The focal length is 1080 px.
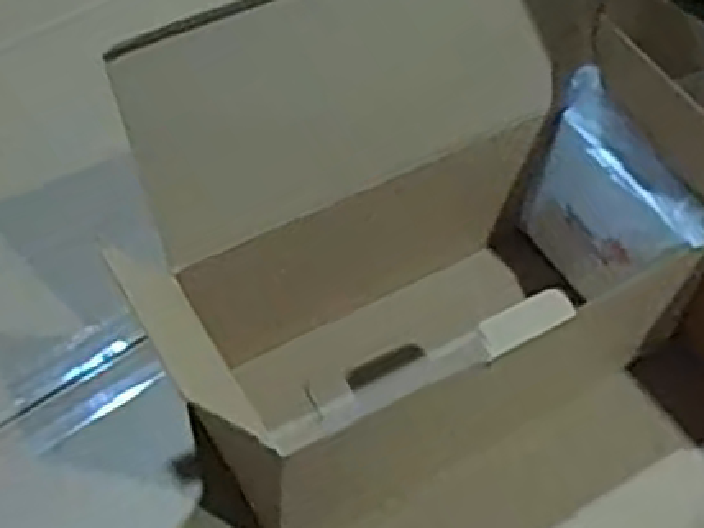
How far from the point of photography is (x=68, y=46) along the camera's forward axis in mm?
593

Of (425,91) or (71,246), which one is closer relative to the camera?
(425,91)

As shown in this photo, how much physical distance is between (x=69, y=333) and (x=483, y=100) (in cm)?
21.9

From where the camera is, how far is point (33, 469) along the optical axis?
0.47m

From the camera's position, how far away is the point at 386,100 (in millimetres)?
440

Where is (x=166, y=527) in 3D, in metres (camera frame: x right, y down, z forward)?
(-0.078, 0.110, 0.458)

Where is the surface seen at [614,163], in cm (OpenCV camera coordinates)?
(11.2, -4.3, 46.1)

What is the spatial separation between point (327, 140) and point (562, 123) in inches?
4.55

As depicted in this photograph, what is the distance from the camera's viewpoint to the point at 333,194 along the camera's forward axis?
442 mm

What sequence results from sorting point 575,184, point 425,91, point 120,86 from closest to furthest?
point 120,86 < point 425,91 < point 575,184

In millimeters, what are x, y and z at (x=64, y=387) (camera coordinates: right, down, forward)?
(-130, 56, 489)

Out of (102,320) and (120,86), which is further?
(102,320)

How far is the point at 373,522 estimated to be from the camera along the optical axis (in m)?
0.46

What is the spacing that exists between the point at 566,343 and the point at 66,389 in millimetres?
228

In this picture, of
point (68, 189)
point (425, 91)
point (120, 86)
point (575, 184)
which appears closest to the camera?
point (120, 86)

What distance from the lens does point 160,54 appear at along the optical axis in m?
0.38

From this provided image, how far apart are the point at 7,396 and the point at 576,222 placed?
0.27 meters

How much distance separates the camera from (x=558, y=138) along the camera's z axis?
492 mm

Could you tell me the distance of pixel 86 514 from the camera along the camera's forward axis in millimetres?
457

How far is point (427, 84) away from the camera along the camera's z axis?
1.456ft

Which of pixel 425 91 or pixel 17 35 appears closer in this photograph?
pixel 425 91

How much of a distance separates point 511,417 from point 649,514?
0.07 meters

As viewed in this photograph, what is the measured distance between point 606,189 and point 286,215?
0.15m
